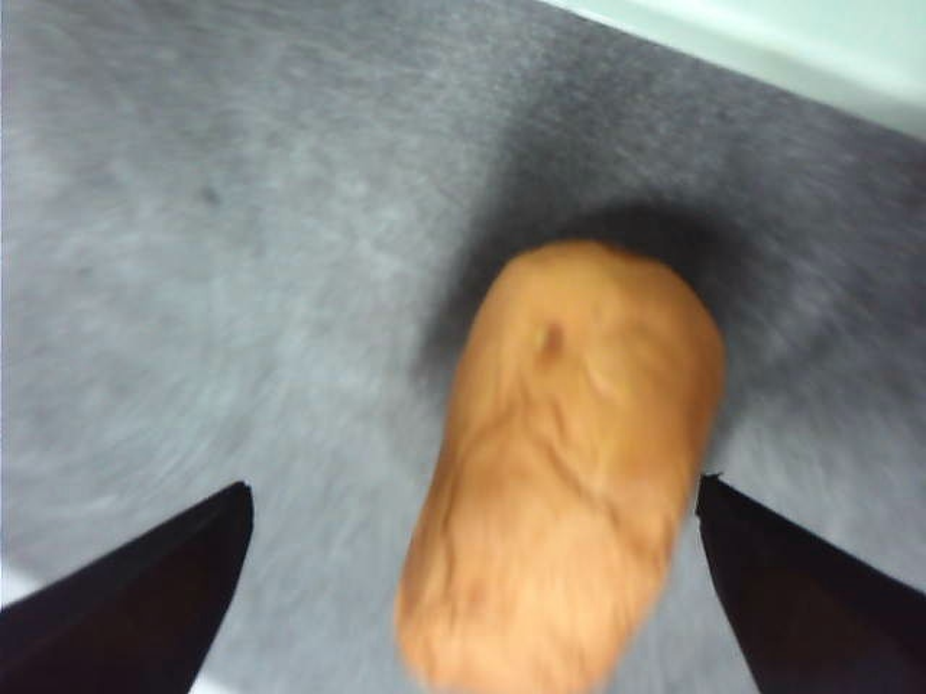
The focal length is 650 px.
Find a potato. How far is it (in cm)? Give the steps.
Pixel: (572, 463)
Endpoints: (441, 445), (684, 511)
Apparent size = √((684 - 441)² + (511 - 445)²) = 252 px
Real size ≈ 4.3 cm
Distance from the camera = focal length · real size / apparent size = 650 · 4.3 / 252 = 11.1 cm
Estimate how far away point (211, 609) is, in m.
0.11
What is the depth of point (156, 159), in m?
0.17
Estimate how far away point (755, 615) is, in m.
0.10
